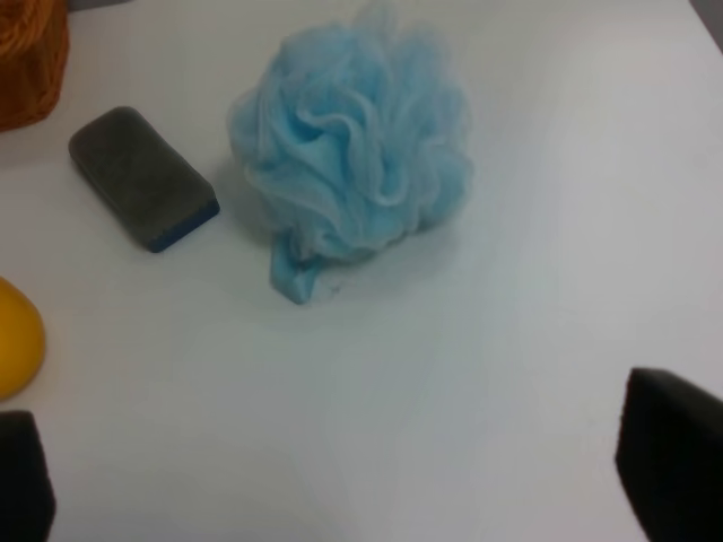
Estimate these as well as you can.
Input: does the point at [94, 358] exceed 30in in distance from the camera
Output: No
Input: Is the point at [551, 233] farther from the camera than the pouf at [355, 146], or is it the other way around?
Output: point at [551, 233]
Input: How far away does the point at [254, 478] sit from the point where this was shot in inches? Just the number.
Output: 11.9
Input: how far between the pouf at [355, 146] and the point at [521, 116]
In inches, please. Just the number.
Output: 6.3
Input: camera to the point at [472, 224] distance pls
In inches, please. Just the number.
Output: 14.6
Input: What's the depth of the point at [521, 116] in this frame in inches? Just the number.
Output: 16.2
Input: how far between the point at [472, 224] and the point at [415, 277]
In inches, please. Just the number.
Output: 1.8
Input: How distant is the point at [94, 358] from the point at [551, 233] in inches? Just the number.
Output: 9.5
